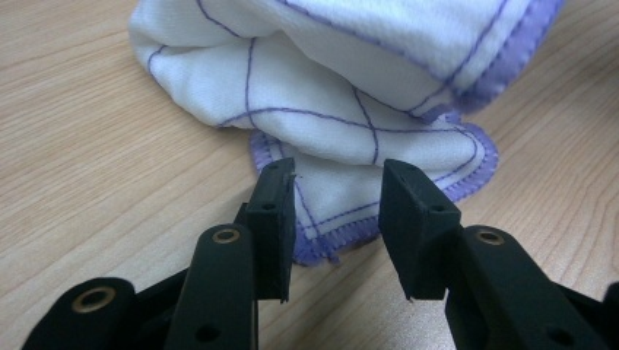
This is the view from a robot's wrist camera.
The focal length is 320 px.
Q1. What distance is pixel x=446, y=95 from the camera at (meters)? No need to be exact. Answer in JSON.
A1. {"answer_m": 0.09}

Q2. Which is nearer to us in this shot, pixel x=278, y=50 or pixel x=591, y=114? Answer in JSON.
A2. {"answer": "pixel x=278, y=50"}

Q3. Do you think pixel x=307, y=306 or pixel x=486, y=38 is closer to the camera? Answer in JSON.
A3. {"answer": "pixel x=486, y=38"}

